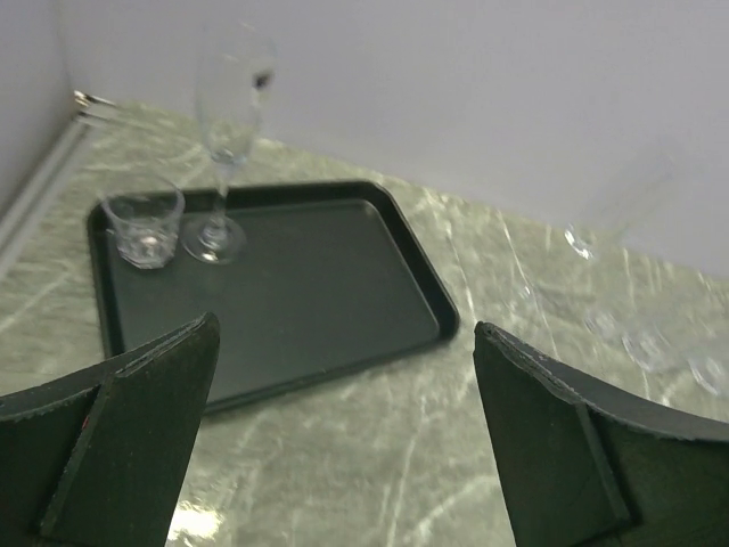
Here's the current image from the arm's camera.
Which side edge of the image is the short faceted tumbler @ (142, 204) not close to, right or left? right
Which direction, left or right, would the short faceted tumbler travel in this view if relocated to the gripper's other side? right
